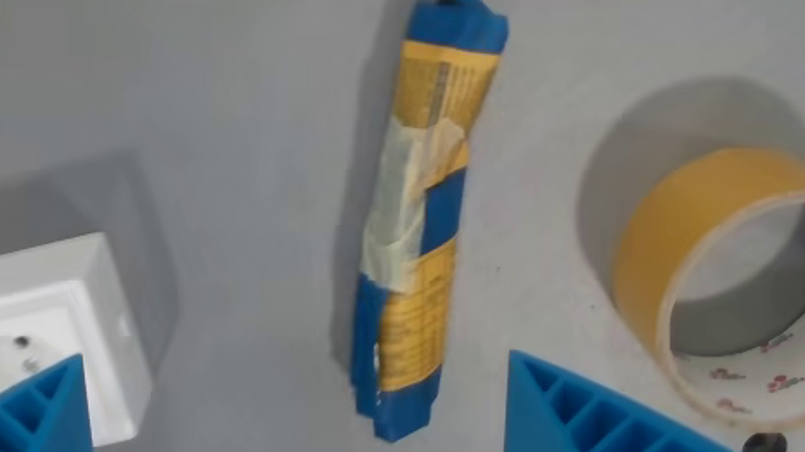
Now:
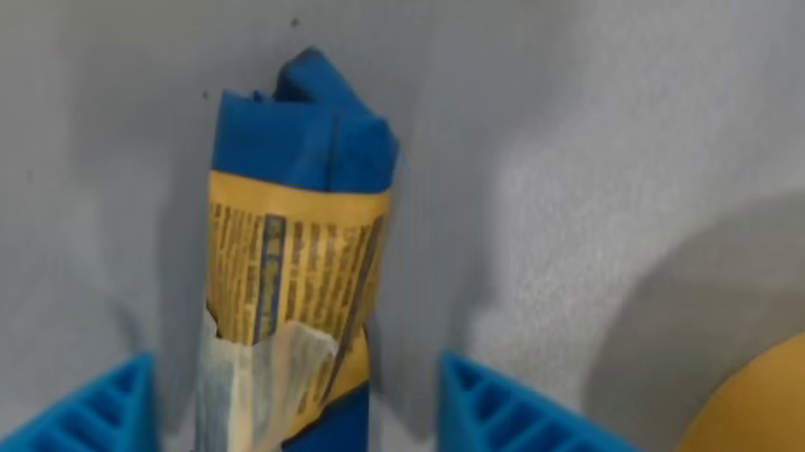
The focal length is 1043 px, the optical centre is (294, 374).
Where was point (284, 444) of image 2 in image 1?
[427, 189]
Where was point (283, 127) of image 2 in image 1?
[452, 18]
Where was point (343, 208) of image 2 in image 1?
[479, 60]
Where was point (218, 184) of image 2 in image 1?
[411, 47]
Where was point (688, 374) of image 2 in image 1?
[637, 179]
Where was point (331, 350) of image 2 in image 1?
[460, 137]
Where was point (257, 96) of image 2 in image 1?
[428, 2]
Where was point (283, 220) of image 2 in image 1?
[449, 65]
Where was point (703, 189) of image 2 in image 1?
[654, 73]
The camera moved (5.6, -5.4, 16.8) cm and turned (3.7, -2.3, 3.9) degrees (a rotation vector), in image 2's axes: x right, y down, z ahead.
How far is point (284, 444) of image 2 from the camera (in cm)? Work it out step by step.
Same point in image 1: (427, 189)
Lens distortion: small
With the camera's turn undone = (427, 189) rotated by (-3.7, 2.3, -3.9) degrees = (458, 247)
Parallax in y = 247 - 444 = -197 px
Pixels from centre = 247 - 374 = -127 px
Depth = (focal length × move down - pixels from centre × move ahead) / parallax = (1043 × (-5.4) - (-127) × 16.8) / (-197) = (-5632.2 - (-2133.6)) / (-197) = -3498.6 / (-197) = 17.8 cm
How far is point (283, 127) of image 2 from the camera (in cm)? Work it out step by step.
Same point in image 1: (452, 18)
Lens distortion: small
With the camera's turn undone = (452, 18) rotated by (-3.7, 2.3, -3.9) degrees = (469, 79)
Parallax in x = 469 - 283 = 186 px
Pixels from centre = 469 - 294 = 175 px
Depth = (focal length × move right - pixels from centre × move ahead) / parallax = (1043 × 5.6 - 175 × 16.8) / 186 = (5840.8 - 2940) / 186 = 2900.8 / 186 = 15.6 cm
